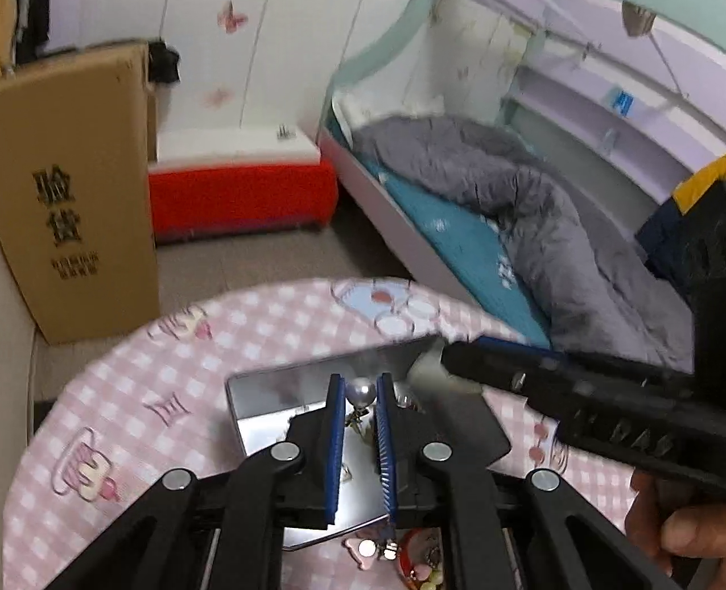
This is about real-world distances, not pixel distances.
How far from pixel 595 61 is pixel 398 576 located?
7.288ft

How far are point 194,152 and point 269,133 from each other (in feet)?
1.184

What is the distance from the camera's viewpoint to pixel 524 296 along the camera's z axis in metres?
0.920

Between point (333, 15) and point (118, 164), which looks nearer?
point (118, 164)

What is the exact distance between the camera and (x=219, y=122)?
128.3 cm

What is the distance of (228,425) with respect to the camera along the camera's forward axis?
0.698 feet

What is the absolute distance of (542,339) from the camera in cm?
80.9

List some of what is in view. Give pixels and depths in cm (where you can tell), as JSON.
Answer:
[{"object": "grey duvet", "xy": [518, 212], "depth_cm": 107.3}, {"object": "shiny metal tin", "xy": [267, 394], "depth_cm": 17.0}, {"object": "pearl earring", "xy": [361, 394]}]

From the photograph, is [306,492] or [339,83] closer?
[306,492]

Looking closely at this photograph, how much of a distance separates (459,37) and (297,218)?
126.2 centimetres

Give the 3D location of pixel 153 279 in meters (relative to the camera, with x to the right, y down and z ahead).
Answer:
(-0.622, -0.048, 0.913)

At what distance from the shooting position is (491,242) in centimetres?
108.6

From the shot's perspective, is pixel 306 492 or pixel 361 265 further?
pixel 361 265

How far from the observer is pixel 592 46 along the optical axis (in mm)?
1247

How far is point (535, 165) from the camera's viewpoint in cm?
133.8

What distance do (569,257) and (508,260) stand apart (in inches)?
9.71

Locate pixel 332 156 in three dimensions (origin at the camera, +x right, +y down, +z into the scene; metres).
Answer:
(-0.132, -0.605, 1.455)

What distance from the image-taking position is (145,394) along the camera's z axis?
8.10 inches
